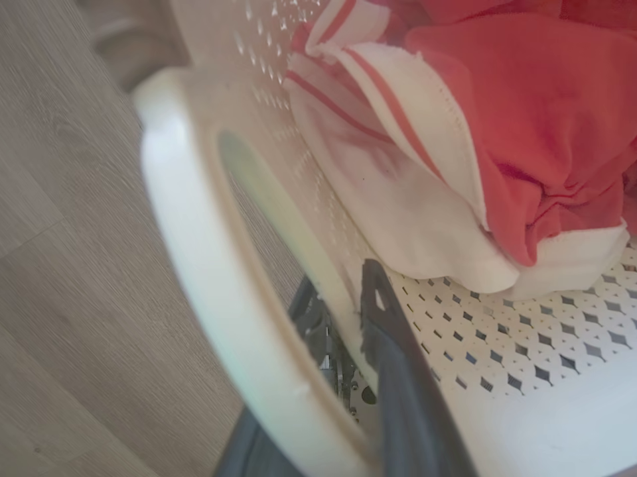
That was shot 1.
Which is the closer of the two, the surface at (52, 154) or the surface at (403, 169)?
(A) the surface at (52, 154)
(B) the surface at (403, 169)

(B)

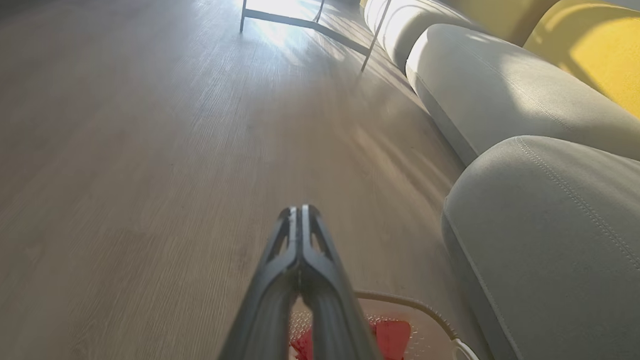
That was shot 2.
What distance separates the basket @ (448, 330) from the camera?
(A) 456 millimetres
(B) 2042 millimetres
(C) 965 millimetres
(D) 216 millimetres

(A)

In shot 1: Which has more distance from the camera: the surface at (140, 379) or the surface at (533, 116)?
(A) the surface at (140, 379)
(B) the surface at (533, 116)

(A)

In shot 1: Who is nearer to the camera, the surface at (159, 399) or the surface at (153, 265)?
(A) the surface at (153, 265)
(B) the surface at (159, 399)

(A)

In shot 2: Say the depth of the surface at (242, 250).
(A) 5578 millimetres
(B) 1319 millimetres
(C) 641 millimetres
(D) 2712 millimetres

(C)

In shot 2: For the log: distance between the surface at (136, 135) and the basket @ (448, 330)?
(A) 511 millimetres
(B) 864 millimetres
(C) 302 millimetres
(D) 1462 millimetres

(B)

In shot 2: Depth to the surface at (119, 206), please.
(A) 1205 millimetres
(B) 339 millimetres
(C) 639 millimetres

(C)

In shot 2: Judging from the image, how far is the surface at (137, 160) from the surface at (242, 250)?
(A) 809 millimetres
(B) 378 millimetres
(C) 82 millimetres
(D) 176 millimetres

(B)

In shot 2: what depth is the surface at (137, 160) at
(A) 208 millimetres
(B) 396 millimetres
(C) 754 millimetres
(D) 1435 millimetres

(C)

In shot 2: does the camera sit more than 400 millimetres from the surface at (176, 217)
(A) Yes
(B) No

(A)

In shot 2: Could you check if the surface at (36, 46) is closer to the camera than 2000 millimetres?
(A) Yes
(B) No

(A)

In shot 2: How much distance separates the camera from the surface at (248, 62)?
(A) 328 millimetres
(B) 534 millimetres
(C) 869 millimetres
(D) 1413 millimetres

(D)

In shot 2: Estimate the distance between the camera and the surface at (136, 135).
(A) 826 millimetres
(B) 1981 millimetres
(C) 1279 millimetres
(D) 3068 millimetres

(A)

